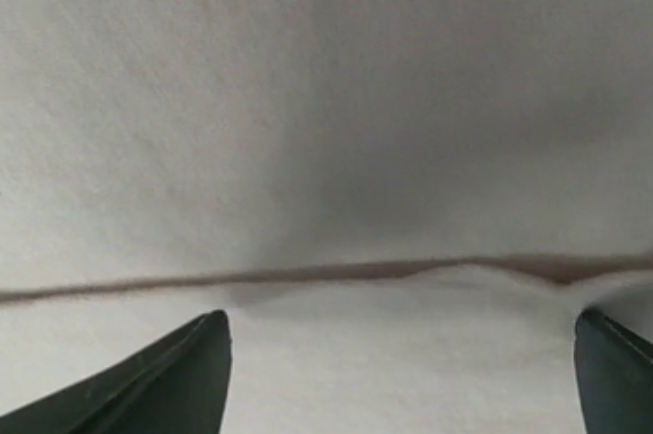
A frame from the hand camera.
Depth reading at the cloth seen at [147, 44]? -> 10.9 centimeters
